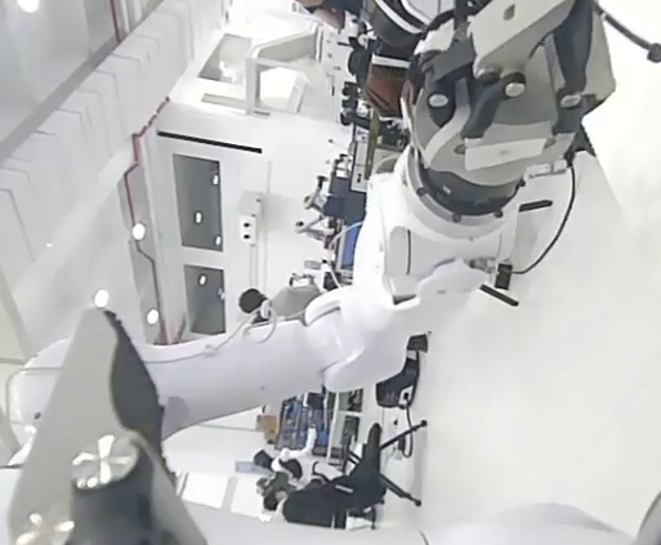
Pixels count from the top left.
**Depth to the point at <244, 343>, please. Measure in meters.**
0.65 m

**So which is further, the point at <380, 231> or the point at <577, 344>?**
The point at <577, 344>

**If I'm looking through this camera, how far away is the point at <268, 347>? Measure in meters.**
0.64 m

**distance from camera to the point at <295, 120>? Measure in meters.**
5.41 m

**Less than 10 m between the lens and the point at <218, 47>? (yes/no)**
Yes

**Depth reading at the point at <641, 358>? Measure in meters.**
1.42 m

